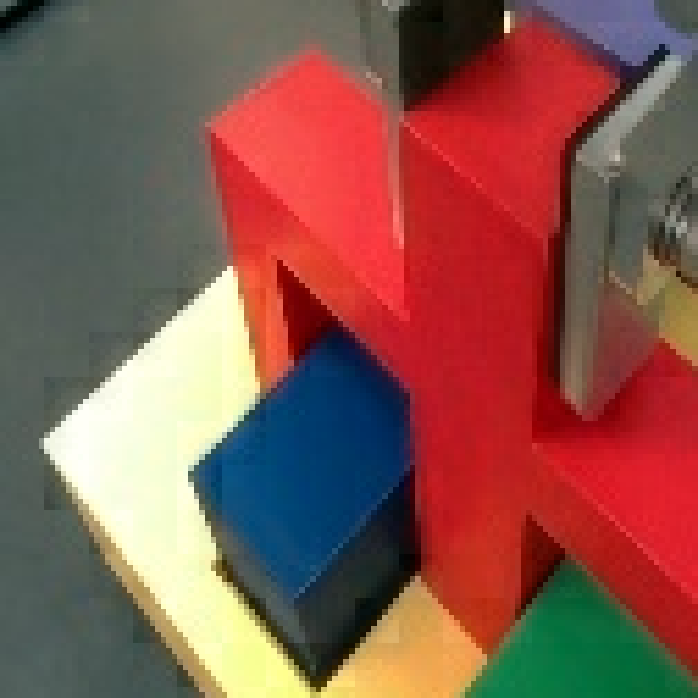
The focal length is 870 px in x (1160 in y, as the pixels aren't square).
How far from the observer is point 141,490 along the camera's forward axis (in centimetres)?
23.2

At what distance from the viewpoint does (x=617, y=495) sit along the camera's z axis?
12.7 cm

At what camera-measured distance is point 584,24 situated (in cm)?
23.4

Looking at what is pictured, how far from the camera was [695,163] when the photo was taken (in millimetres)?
105

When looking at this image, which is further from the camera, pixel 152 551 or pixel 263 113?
pixel 152 551

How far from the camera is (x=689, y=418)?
0.439 ft

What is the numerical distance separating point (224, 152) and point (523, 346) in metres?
0.09

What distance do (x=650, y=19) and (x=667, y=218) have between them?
0.14 m

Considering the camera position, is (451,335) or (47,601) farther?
(47,601)

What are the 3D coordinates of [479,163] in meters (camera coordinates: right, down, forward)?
(0.018, -0.019, 0.122)

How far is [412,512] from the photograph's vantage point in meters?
0.20

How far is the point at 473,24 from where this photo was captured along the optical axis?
0.13m

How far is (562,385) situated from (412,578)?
0.290ft

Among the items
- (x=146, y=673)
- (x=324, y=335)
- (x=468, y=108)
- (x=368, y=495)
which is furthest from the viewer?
(x=146, y=673)

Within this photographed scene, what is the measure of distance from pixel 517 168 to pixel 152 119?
0.30 meters

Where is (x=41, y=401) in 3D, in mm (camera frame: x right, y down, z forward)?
(-109, 15, 328)

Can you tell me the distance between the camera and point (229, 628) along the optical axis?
0.682 feet

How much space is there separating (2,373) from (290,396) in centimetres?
17.6

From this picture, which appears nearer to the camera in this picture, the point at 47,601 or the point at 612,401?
the point at 612,401

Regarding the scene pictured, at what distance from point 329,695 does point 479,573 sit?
44 mm

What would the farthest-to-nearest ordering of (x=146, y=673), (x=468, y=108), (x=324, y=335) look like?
(x=146, y=673), (x=324, y=335), (x=468, y=108)

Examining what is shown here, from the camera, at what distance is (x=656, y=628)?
5.05 inches

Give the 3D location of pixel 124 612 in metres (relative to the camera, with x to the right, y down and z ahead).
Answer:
(-0.070, 0.062, 0.279)
